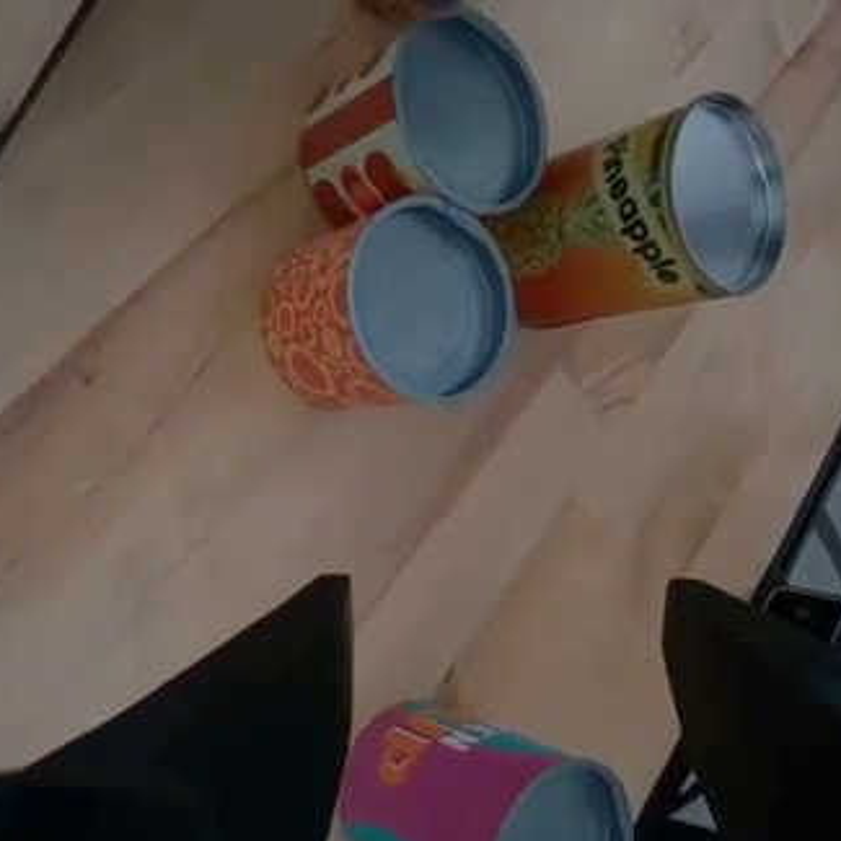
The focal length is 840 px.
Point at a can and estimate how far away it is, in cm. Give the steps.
Pixel: (648, 231)
Edges: (615, 135), (673, 304)
Size in the image = sqrt((673 - 615)^2 + (304 - 135)^2) = 179 px
Physical size ≈ 6.2 cm
Distance = focal length * physical size / size in the image = 840 * 6.2 / 179 = 29.1 cm
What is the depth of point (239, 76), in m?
0.28
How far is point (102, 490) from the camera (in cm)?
25.3
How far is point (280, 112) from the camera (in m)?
0.29
